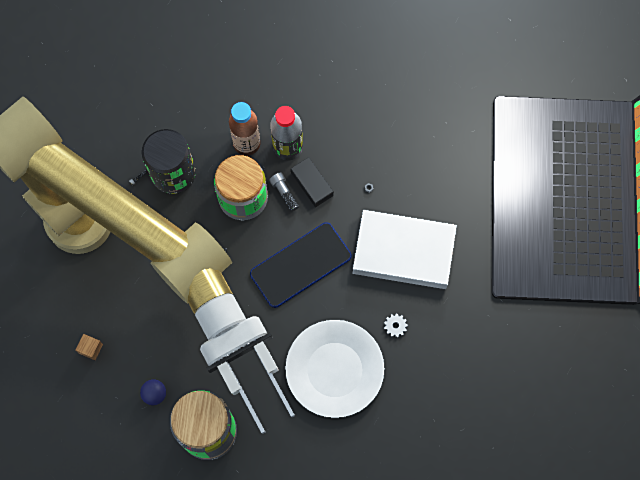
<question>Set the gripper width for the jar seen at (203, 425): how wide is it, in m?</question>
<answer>0.09</answer>
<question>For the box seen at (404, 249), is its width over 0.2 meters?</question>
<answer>No.</answer>
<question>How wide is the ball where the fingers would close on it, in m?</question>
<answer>0.04</answer>
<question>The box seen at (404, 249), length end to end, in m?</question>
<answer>0.15</answer>
